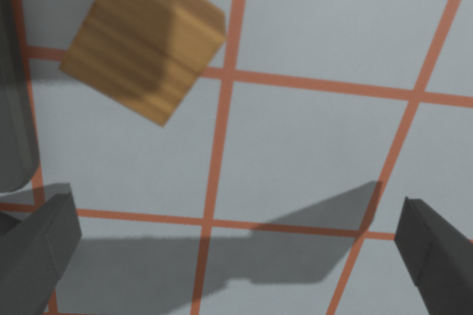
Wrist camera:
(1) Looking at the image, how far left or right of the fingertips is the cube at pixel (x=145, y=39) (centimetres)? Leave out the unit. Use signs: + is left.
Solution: 1.7
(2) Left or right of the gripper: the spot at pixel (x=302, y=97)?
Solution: right
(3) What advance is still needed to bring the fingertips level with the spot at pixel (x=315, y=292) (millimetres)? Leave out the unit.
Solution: 11
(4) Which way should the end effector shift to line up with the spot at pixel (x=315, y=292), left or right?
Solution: right
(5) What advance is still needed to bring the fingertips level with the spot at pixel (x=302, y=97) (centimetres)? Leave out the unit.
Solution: 1.0
